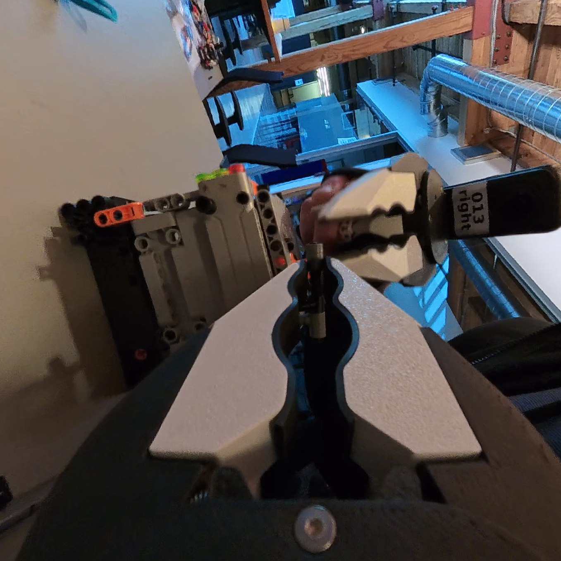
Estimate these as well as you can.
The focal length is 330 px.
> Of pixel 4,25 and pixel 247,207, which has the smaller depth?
Pixel 247,207
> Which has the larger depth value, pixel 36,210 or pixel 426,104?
Pixel 426,104
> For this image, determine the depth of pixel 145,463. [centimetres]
6.3cm
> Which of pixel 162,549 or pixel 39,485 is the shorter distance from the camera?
Pixel 162,549
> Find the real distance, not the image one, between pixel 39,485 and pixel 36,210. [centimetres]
11.7cm
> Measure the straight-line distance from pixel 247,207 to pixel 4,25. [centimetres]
14.5cm
